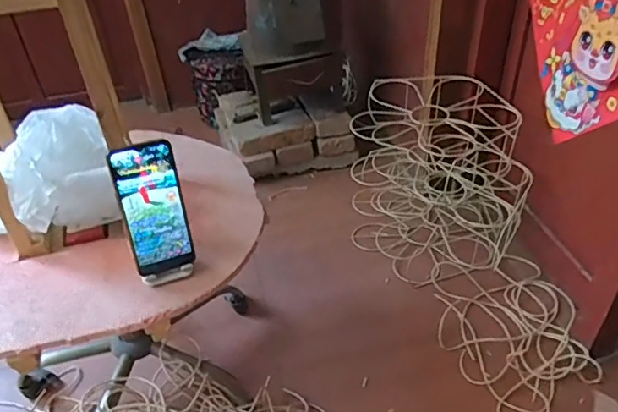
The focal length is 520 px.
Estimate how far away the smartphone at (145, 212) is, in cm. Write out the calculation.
Edges: (135, 143), (173, 279)
Physical size across the view: about 17.6 cm
Size in the image = sqrt((173 - 135)^2 + (279 - 143)^2) = 141 px
Depth = focal length * physical size / size in the image = 520 * 17.6 / 141 = 64.9 cm
